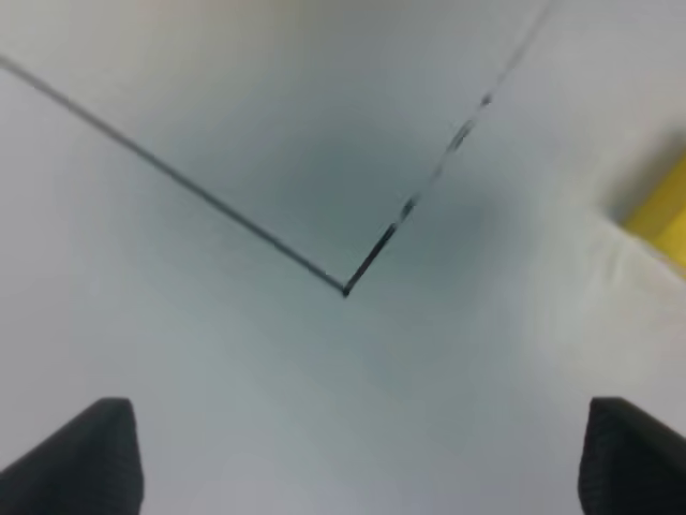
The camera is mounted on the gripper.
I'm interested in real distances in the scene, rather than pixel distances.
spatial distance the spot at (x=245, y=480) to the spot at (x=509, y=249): 164 mm
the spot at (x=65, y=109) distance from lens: 292 mm
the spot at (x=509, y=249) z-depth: 266 mm
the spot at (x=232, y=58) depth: 270 mm
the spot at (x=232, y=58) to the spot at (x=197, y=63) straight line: 15 mm
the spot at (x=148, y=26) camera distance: 274 mm
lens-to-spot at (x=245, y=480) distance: 311 mm
